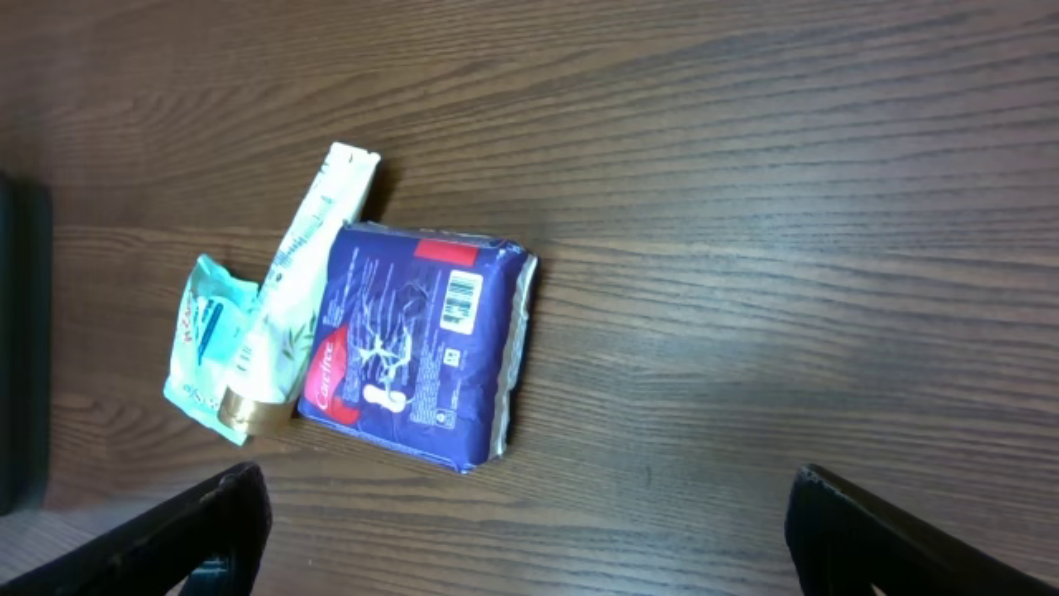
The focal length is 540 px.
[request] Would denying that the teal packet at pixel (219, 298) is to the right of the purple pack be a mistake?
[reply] no
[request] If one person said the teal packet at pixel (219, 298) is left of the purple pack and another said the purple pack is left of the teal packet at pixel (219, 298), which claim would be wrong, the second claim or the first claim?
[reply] the second claim
